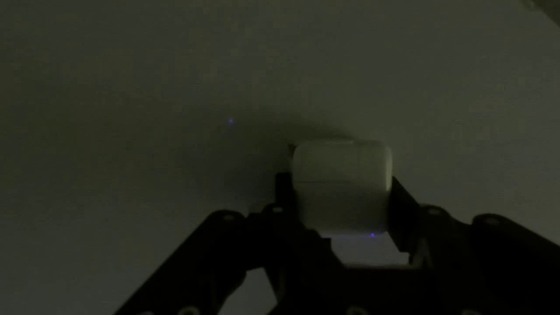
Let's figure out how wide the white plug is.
roughly 4 centimeters

